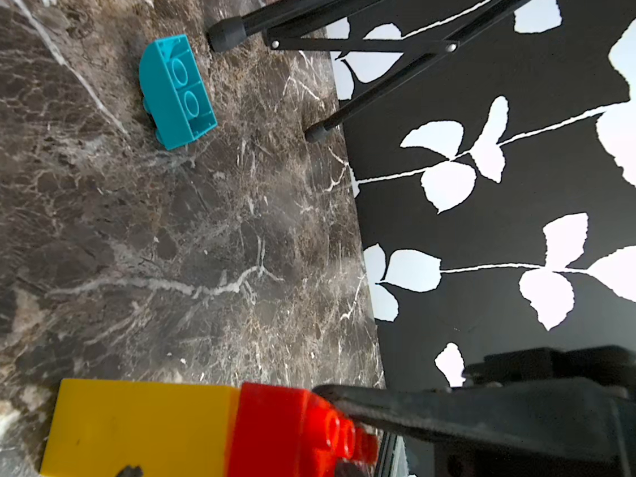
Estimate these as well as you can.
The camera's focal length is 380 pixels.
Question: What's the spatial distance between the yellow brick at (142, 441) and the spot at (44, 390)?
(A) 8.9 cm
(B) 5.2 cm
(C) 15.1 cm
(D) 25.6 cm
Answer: B

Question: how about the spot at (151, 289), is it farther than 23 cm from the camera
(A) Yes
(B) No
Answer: B

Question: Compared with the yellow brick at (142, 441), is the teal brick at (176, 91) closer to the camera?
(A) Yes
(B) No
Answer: B

